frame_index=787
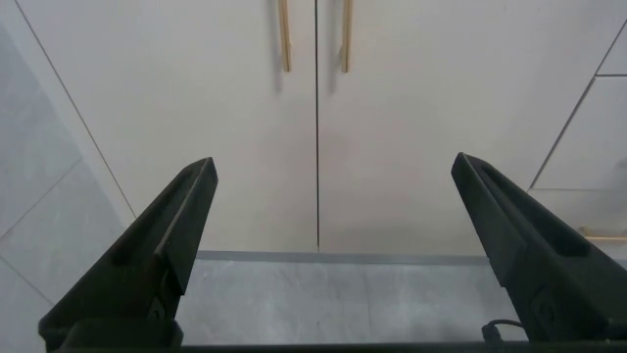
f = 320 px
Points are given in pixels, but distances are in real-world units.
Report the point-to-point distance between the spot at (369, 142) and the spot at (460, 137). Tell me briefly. 15 centimetres
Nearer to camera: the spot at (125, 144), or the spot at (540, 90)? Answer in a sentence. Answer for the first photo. The spot at (540, 90) is the nearer one.
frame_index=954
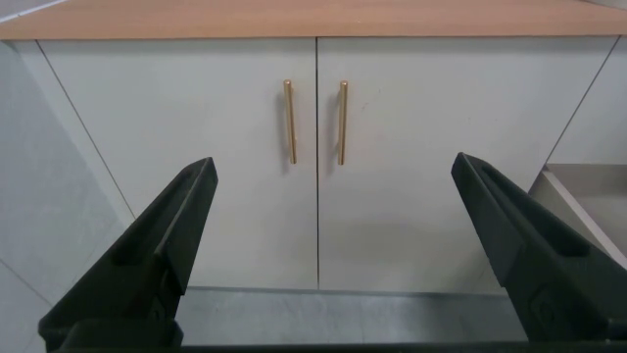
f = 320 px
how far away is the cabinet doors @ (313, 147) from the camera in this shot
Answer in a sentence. The cabinet doors @ (313, 147) sit about 54 centimetres away.
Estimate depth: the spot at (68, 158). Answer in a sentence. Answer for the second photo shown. The camera is 54 centimetres from the spot at (68, 158).
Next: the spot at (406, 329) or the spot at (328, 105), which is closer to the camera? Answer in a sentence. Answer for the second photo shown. That's the spot at (328, 105).
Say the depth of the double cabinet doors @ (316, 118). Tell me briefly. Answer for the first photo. Somewhere near 51 centimetres.
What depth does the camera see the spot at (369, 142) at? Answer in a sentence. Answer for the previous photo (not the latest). Its depth is about 53 centimetres.
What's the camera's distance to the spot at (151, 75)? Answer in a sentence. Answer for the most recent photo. It's about 46 centimetres away.
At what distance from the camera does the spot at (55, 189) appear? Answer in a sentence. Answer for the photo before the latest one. I'd estimate 51 centimetres.
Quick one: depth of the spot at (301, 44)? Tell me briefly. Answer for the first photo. Roughly 43 centimetres.
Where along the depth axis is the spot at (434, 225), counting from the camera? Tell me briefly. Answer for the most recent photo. Close to 65 centimetres.
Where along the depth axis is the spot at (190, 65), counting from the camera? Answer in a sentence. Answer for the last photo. It's 45 centimetres away.
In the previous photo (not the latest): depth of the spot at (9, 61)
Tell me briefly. 43 centimetres or so.
